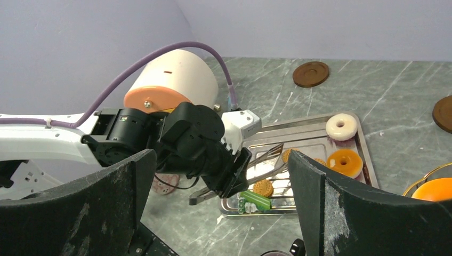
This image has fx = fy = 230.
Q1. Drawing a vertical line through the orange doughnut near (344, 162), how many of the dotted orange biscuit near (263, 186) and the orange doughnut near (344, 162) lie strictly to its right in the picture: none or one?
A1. None.

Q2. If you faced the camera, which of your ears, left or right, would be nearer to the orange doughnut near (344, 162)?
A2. Left.

